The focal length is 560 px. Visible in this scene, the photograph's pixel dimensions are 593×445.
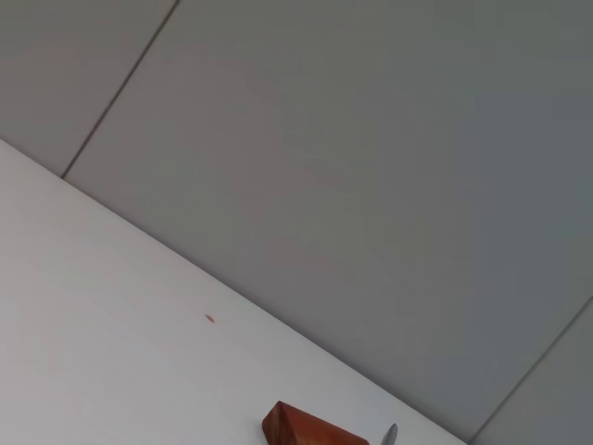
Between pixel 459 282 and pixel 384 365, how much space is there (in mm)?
92

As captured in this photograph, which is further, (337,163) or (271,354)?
(337,163)

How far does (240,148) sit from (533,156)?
22.2cm

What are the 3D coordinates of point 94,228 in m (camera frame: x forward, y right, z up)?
(0.366, -0.126, -0.002)

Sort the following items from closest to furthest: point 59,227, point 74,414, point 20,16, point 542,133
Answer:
point 74,414 < point 59,227 < point 20,16 < point 542,133

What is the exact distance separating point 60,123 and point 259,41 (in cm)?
15.2

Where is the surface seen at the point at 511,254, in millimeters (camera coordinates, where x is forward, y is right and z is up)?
(451, 176, -24)

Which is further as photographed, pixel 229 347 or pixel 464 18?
pixel 464 18

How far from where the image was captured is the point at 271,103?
0.41 meters

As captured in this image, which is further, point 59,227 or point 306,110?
point 306,110

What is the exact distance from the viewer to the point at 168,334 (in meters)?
0.30

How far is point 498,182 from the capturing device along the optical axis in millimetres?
436

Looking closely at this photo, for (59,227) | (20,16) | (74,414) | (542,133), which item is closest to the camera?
(74,414)

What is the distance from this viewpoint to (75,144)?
40.6cm

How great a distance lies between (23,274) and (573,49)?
39.4 centimetres

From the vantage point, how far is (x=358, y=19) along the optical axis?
40.2cm

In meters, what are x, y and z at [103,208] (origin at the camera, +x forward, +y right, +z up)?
(0.413, -0.136, 0.012)

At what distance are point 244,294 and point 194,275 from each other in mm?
50

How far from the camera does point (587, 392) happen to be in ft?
1.58

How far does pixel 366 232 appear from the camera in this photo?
1.439 ft

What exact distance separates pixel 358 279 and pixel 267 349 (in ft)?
0.36

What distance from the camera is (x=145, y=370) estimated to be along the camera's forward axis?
0.814ft

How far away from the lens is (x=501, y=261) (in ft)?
1.48
